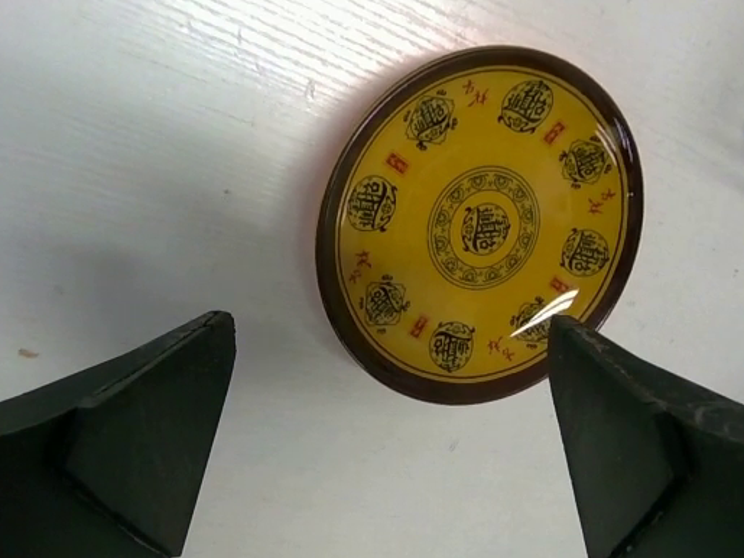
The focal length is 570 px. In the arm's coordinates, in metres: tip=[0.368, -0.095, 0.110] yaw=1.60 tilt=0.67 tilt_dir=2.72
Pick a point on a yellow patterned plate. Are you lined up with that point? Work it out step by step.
Yellow patterned plate: at (481, 214)
Where the gripper would land if lowered vertically: (330, 252)
Error right in the picture ≈ 0.067 m
Error up in the picture ≈ 0.008 m
Picture right, in the arm's axes = (cos(yaw), sin(yaw)) = (cos(1.60), sin(1.60)) = (-0.029, 1.000)
Picture up, in the arm's axes = (-sin(yaw), cos(yaw)) = (-1.000, -0.029)
Move = error right * picture right + error up * picture up = 0.067 * (-0.029, 1.000) + 0.008 * (-1.000, -0.029) = (-0.010, 0.067) m
New position = tip + move = (0.368, -0.095) + (-0.010, 0.067) = (0.358, -0.028) m
Distance to move = sqrt((-0.010)^2 + 0.067^2) = 0.068 m
Lined up (within 0.02 m)? 0.068 >= 0.02, so no
